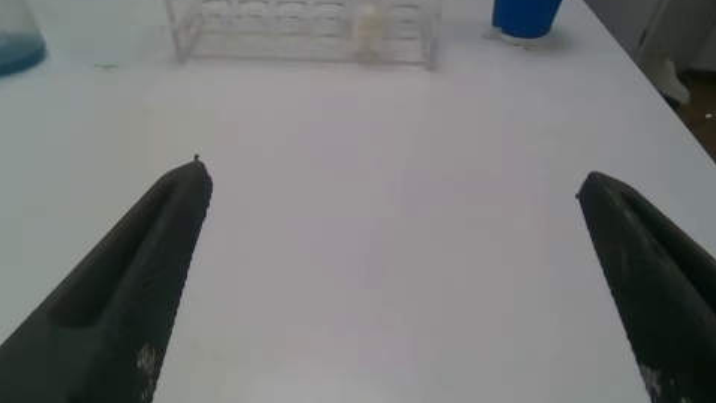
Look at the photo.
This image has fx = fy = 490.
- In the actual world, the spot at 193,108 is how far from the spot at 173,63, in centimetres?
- Best guess: 8 centimetres.
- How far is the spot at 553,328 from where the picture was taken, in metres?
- Estimated at 0.26 metres.
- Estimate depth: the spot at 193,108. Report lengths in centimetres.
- 39 centimetres.
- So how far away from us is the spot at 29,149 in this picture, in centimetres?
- It's roughly 35 centimetres from the lens.
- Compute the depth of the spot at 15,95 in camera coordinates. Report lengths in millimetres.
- Looks like 398 millimetres.
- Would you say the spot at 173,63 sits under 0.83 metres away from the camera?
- Yep
